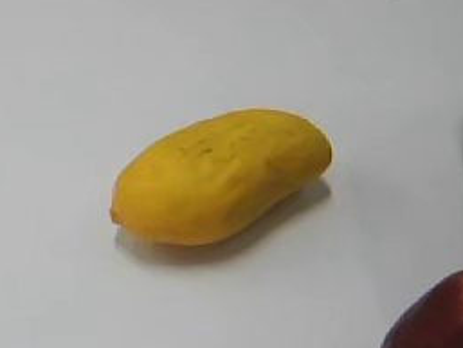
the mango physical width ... 6.2 centimetres
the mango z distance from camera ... 43.8 centimetres
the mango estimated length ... 11.9 centimetres
